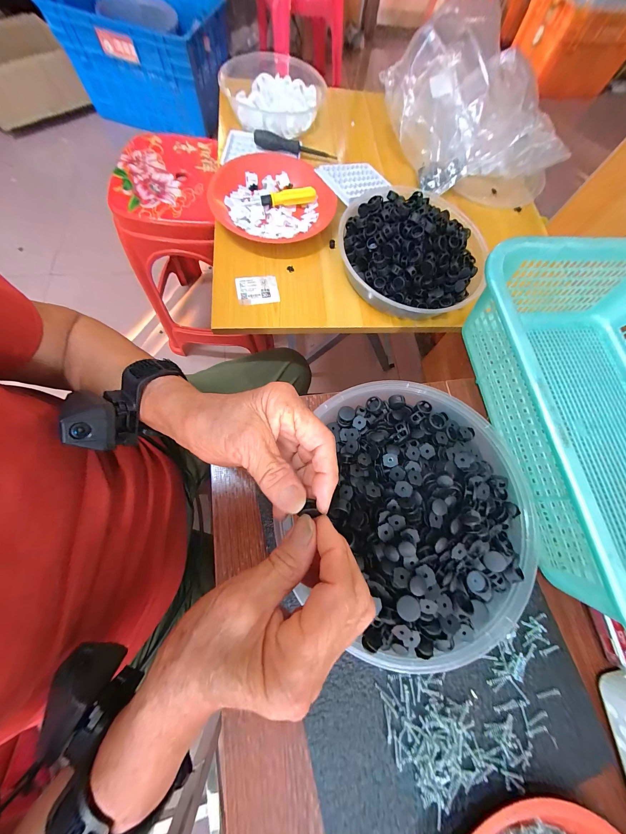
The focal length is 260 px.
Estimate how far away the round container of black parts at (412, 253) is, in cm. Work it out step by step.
Edges: (340, 253), (487, 253)
Actual span ≈ 22.0 cm
Apparent span = 487 − 340 = 147 px
Distance = focal length × actual span ÷ apparent span = 260 × 22.0 ÷ 147 = 38.9 cm
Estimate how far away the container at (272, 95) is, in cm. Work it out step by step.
Edges: (219, 86), (327, 86)
Actual span ≈ 20.5 cm
Apparent span = 327 − 219 = 108 px
Distance = focal length × actual span ÷ apparent span = 260 × 20.5 ÷ 108 = 49.4 cm
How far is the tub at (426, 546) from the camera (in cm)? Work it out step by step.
Edges: (426, 384), (426, 674)
Actual span ≈ 27.1 cm
Apparent span = 674 − 384 = 290 px
Distance = focal length × actual span ÷ apparent span = 260 × 27.1 ÷ 290 = 24.3 cm
